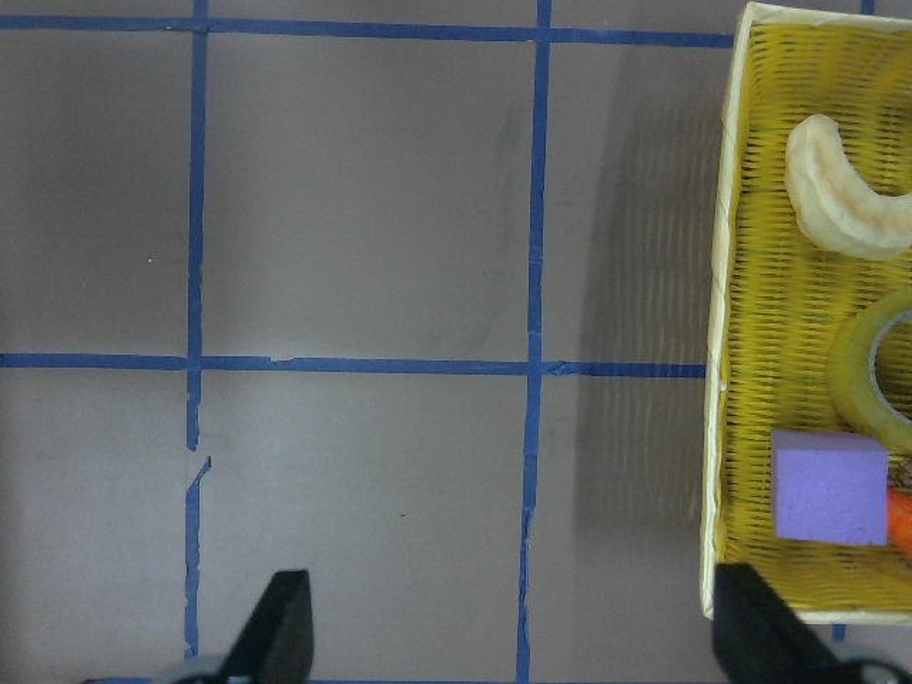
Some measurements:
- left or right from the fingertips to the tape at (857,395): Right
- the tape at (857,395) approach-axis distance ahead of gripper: 268 millimetres
